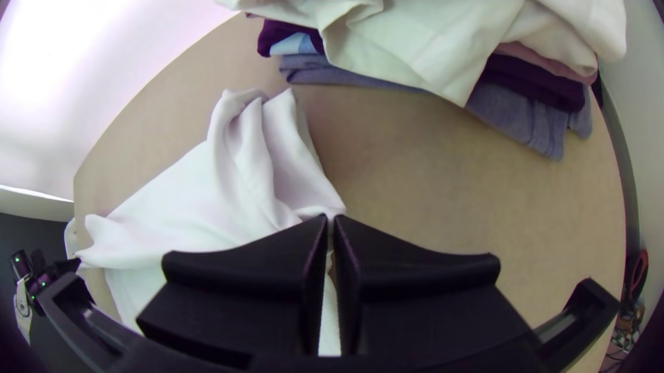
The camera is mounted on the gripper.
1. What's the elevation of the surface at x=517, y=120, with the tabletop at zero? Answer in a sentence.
It's 2.4 centimeters up.
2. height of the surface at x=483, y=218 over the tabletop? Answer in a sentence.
It's 0.0 centimeters up.
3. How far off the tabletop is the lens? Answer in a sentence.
The camera is at 19.5 centimeters.
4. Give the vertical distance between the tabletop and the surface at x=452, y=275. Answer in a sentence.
Its height is 15.1 centimeters.
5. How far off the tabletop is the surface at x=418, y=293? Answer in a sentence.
Its height is 15.1 centimeters.
